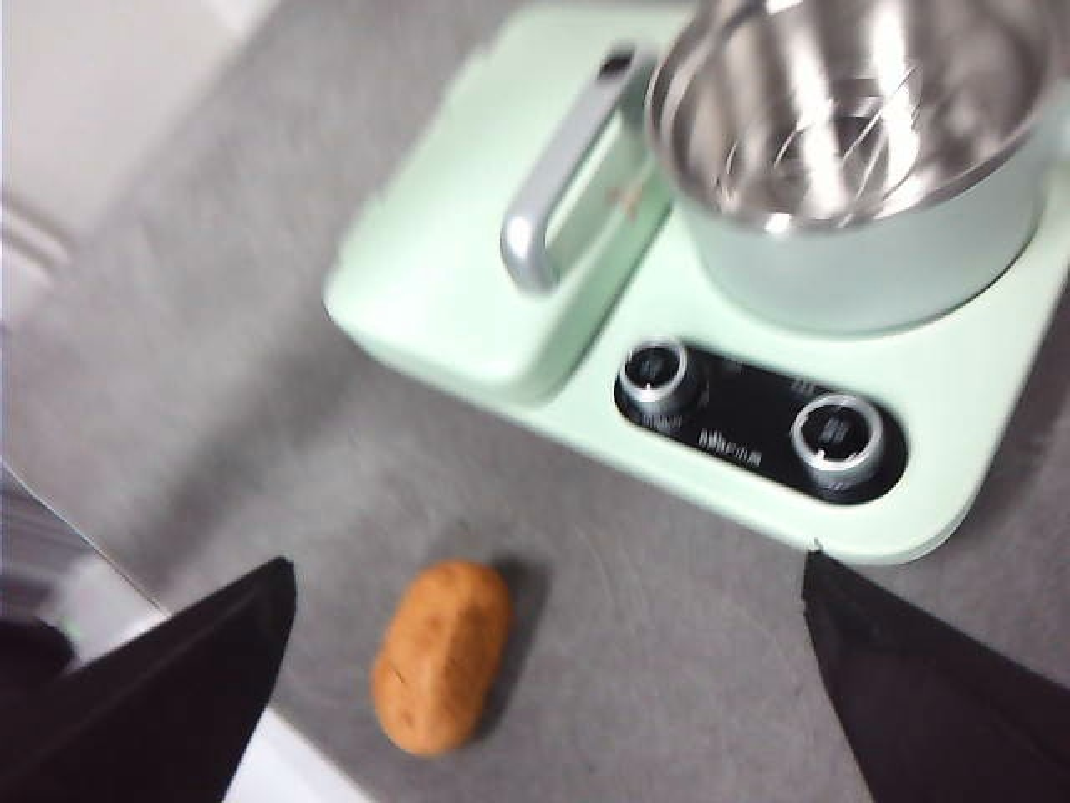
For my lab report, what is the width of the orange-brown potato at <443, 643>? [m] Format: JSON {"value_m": 0.057}
